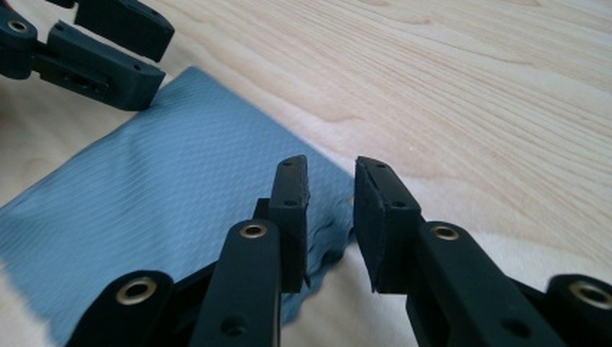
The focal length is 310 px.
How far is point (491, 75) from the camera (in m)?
0.174
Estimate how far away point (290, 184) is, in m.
0.082
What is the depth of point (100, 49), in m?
0.126
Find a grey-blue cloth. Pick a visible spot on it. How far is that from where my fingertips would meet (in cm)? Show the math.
Where the fingertips would meet: pixel (330, 191), depth ~ 11.2 cm
Grey-blue cloth: pixel (136, 208), depth ~ 13.5 cm
Forward = object depth - fingertip depth = 13.5 - 11.2 = 2.3 cm
Right of the fingertips ~ -8.2 cm
Down from the fingertips ~ 0.9 cm
Distance = sqrt(forward**2 + right**2 + down**2) = sqrt(2.3**2 + (-8.2)**2 + 0.9**2) = 8.6 cm
